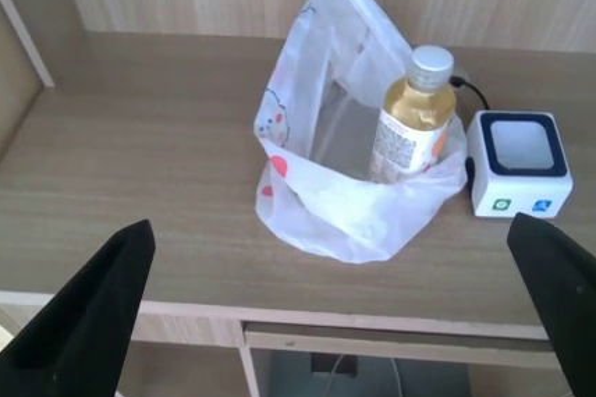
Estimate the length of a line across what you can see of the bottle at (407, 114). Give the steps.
True size ≈ 6.0 cm
Edges: (383, 107), (446, 125)
Size in the image = √((446 − 383)² + (125 − 107)²) = 66 px
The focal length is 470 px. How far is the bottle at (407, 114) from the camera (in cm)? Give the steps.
Distance = focal length × true size ÷ size in the image = 470 × 6.0 ÷ 66 = 42.7 cm
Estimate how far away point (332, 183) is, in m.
0.43
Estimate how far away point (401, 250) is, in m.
0.49
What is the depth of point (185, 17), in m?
0.69
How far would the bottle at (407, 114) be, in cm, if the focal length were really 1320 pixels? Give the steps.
Distance = focal length × true size ÷ size in the image = 1320 × 6.0 ÷ 66 = 120.0 cm
